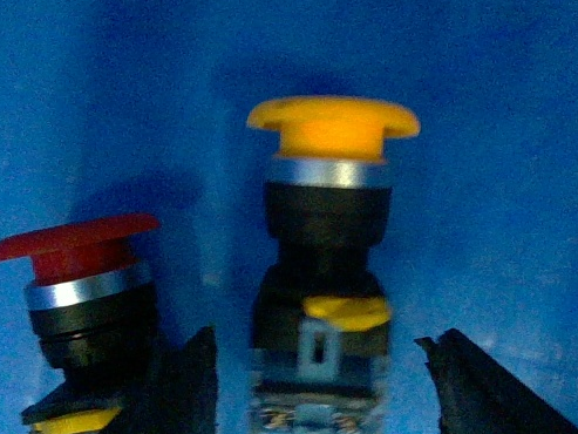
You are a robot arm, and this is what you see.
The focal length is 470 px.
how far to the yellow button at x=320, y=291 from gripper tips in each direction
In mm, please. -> Left by 1mm / up by 6mm / forward by 10mm.
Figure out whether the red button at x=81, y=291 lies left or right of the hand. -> Left.
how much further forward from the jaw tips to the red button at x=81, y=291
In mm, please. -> 13mm.
